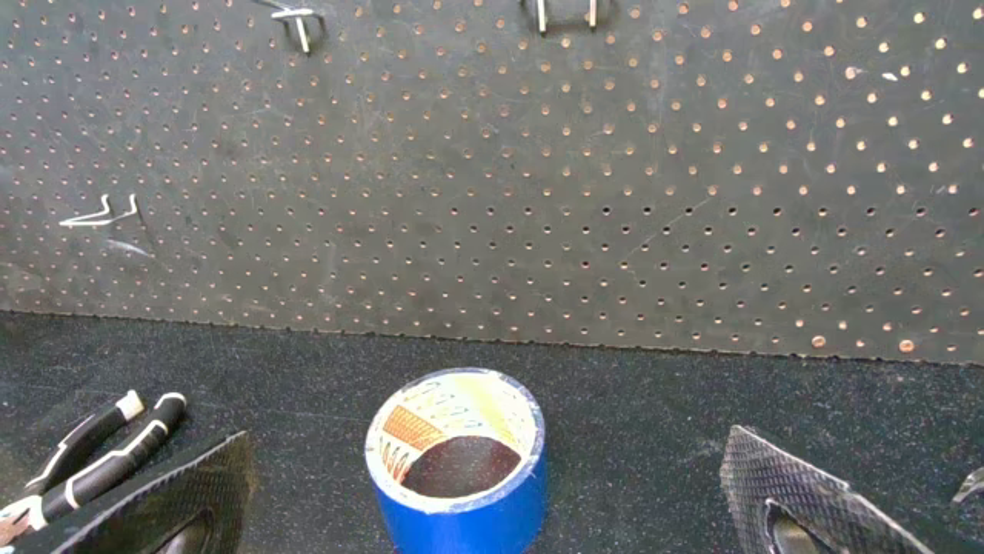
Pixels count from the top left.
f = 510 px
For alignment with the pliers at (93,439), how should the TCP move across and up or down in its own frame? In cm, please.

left 26.6 cm, down 17.5 cm

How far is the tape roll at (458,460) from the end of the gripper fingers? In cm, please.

~21.1 cm

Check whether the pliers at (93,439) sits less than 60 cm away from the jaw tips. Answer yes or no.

yes

